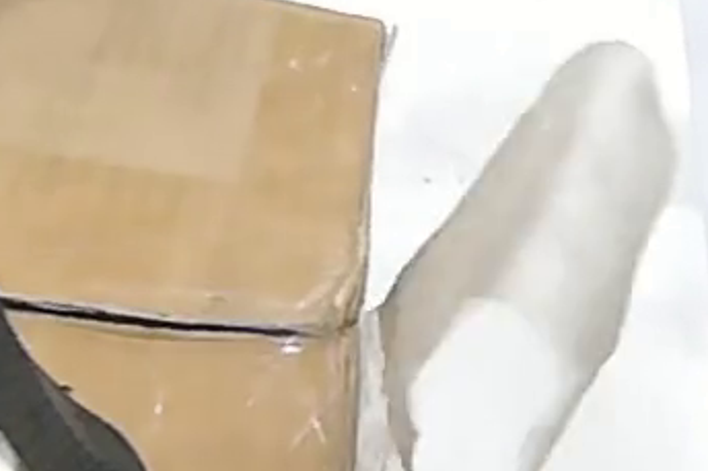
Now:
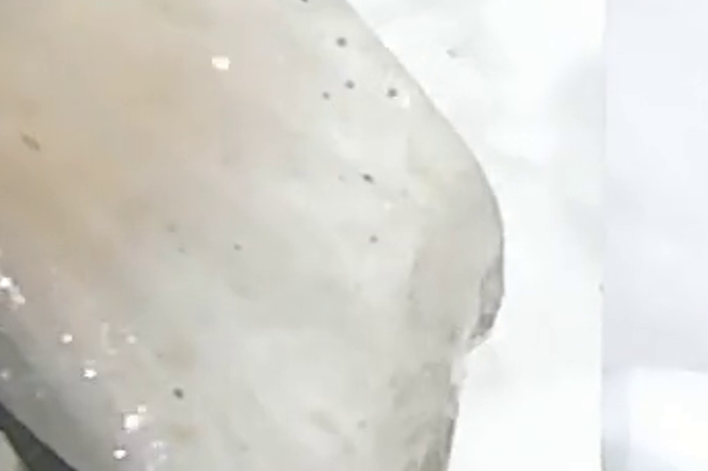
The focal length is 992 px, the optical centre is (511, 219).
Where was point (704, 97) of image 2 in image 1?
out of view
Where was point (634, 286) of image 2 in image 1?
out of view
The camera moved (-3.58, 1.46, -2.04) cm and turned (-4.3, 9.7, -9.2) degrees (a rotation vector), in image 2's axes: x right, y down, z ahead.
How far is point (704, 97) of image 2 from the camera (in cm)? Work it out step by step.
Same point in image 1: out of view, so can't triangulate
Depth by eye ≈ 168.8 cm
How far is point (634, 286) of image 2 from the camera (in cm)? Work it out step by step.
Same point in image 1: out of view, so can't triangulate
Depth by eye ≈ 141.9 cm
